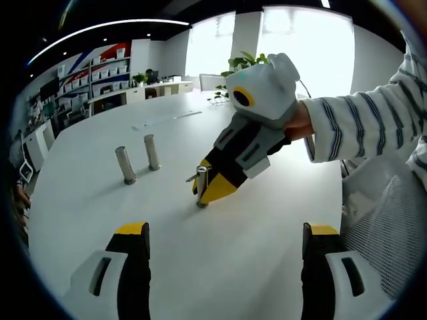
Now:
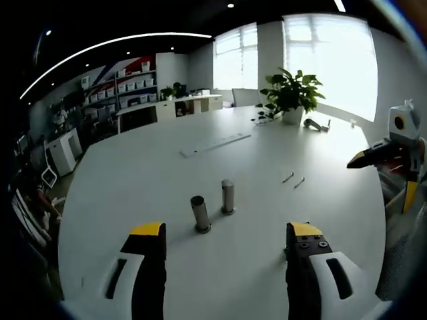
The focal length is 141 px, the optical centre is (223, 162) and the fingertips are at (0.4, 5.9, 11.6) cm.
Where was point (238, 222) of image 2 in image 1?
[161, 176]
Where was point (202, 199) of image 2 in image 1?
[124, 148]
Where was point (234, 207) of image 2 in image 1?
[159, 163]
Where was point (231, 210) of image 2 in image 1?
[155, 166]
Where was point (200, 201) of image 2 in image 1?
[122, 149]
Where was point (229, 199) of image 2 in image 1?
[151, 154]
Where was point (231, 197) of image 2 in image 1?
[153, 151]
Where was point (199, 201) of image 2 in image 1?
[121, 149]
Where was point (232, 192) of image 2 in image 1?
[152, 146]
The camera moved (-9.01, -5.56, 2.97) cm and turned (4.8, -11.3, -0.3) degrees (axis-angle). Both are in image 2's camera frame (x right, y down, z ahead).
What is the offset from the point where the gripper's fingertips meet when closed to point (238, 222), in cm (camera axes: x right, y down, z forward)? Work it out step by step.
Same point in image 1: (161, 176)
Lens distortion: too large to triangulate
Estimated depth ≈ 22.1 cm
Right of the camera ≈ 2.6 cm
Down from the camera ≈ 10.0 cm
From the fingertips = (right, down, depth) − fingertips = (2.6, 10.0, 22.1) − (0.4, 5.9, 11.6) = (2.2, 4.1, 10.5) cm
Would closing now pinch that exact spot? no
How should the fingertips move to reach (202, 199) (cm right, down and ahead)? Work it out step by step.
Same point in image 1: (124, 148)
Lens distortion: too large to triangulate
Estimated depth ≈ 18.1 cm
Right of the camera ≈ -2.7 cm
Down from the camera ≈ 4.9 cm
From the fingertips = (right, down, depth) − fingertips = (-2.7, 4.9, 18.1) − (0.4, 5.9, 11.6) = (-3.1, -1.0, 6.5) cm
Would closing now pinch that exact spot? no
